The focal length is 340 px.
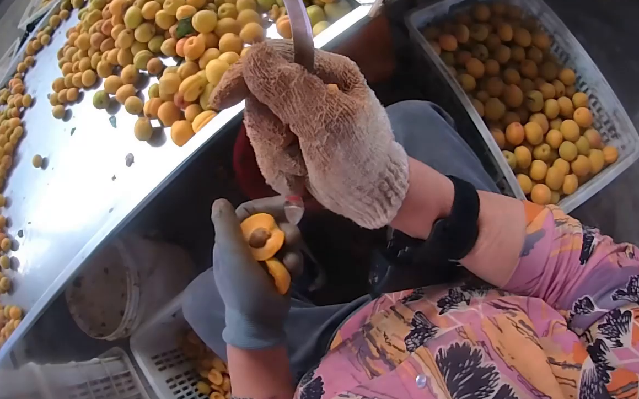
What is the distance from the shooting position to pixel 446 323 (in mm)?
229

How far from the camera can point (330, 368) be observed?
0.277 meters

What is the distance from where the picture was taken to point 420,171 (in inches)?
8.14

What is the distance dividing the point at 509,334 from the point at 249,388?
0.230 m

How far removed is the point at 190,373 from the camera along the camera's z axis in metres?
0.761

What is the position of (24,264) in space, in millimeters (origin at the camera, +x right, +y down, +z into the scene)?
(-843, 201, 689)

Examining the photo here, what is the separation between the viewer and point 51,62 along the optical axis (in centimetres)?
82.4

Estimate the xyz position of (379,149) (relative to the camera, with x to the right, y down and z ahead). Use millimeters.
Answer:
(33, -27, 183)

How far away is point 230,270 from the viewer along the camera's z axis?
0.898ft

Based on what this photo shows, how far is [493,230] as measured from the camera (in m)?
0.208

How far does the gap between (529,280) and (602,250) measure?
0.069 metres

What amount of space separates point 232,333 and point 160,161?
415 millimetres

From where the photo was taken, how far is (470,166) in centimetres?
44.0

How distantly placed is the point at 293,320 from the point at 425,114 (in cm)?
34.3

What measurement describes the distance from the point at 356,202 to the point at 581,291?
7.14 inches

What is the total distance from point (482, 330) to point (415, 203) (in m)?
0.106

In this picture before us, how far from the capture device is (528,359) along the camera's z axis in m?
0.159

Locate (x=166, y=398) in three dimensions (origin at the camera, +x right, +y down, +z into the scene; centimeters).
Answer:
(-34.7, 46.9, 63.1)
